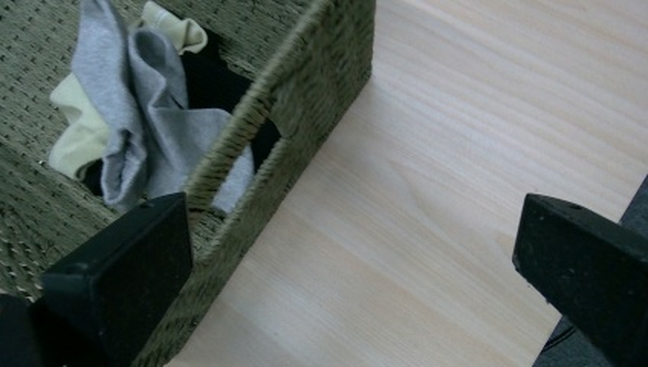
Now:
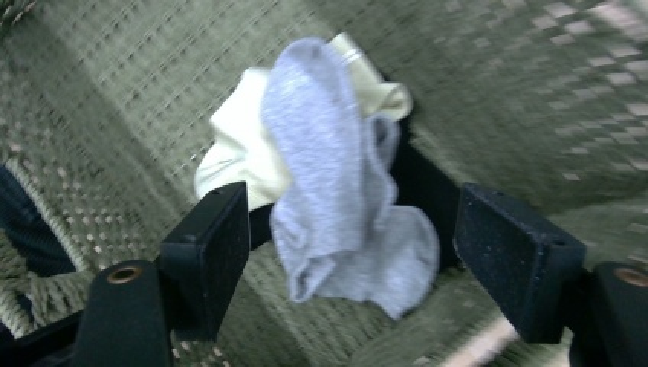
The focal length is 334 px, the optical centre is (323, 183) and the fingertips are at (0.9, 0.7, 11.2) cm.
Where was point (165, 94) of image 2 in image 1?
[22, 98]
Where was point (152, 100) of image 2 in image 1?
[11, 106]
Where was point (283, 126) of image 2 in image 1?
[84, 68]
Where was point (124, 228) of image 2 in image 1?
out of view
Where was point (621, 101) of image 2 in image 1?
out of view
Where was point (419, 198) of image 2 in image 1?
[229, 103]
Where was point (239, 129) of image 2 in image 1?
[71, 96]
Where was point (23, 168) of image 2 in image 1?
out of view
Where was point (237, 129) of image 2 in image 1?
[70, 96]
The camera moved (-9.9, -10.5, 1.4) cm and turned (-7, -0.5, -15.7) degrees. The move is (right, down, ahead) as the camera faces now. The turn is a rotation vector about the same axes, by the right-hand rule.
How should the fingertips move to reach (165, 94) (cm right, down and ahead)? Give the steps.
Same point in image 1: (22, 98)
Lens distortion: small
With the camera's turn undone = (22, 98) rotated by (7, 0.5, 15.7) degrees = (52, -29)
Shift in y = -29 - 94 = -123 px
Pixels from centre = -29 - 183 = -212 px
Depth = (focal length * move down - pixels from centre * move ahead) / shift = (334 * (-10.5) - (-212) * 1.4) / (-123) = (-3507 - (-296.8)) / (-123) = -3210.2 / (-123) = 26.1 cm
Right of the camera = (x - centre x) * depth / focal length = (165 - 323) * 26.1 / 334 = -12.3 cm
Down from the camera = (y - centre y) * depth / focal length = (94 - 183) * 26.1 / 334 = -7.0 cm
From the fingertips = (right, down, depth) - fingertips = (-12.3, -7.0, 26.1) - (0.9, 0.7, 11.2) = (-13.2, -7.7, 14.9) cm
Between the fingers? no
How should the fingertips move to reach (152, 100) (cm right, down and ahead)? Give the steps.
Same point in image 1: (11, 106)
Lens distortion: small
With the camera's turn undone = (11, 106) rotated by (7, 0.5, 15.7) degrees = (40, -24)
Shift in y = -24 - 100 = -124 px
Pixels from centre = -24 - 183 = -207 px
Depth = (focal length * move down - pixels from centre * move ahead) / shift = (334 * (-10.5) - (-207) * 1.4) / (-124) = (-3507 - (-289.8)) / (-124) = -3217.2 / (-124) = 25.9 cm
Right of the camera: about -13.4 cm
Down from the camera: about -6.5 cm
From the fingertips = (right, down, depth) - fingertips = (-13.4, -6.5, 25.9) - (0.9, 0.7, 11.2) = (-14.3, -7.2, 14.7) cm
Between the fingers? no
